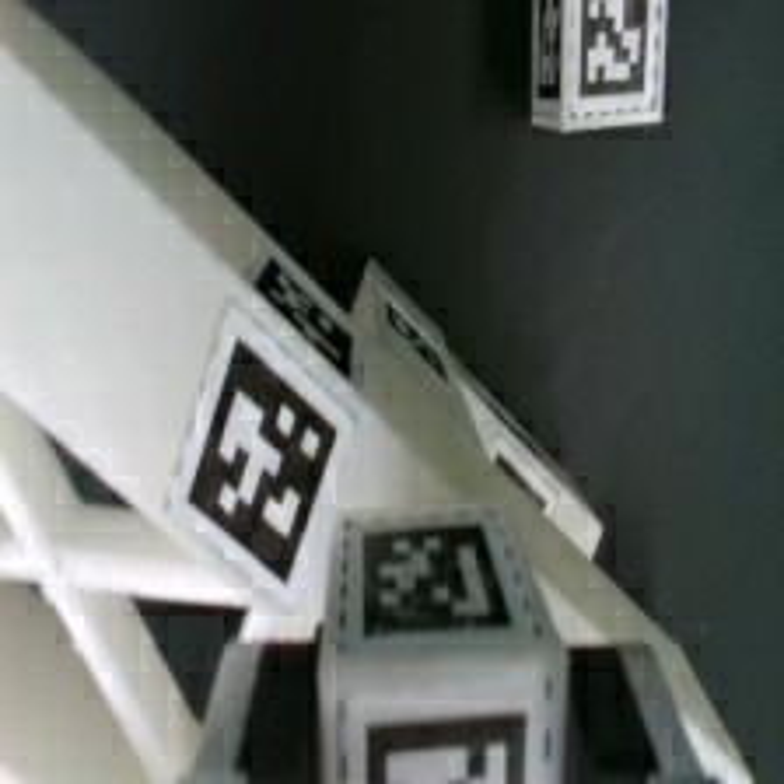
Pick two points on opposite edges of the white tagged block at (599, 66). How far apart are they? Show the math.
Physical span ≈ 3.9 cm
Endpoints: (533, 66), (663, 66)
Apparent span = 663 - 533 = 130 px
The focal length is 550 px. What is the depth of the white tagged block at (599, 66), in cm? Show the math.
Depth = focal length × physical span / apparent span = 550 × 3.9 / 130 = 16.5 cm
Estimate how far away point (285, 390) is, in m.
0.10
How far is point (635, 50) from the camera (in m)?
0.16
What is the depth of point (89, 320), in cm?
9.2
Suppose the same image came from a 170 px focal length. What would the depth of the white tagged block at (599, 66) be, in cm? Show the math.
Depth = focal length × physical span / apparent span = 170 × 3.9 / 130 = 5.1 cm
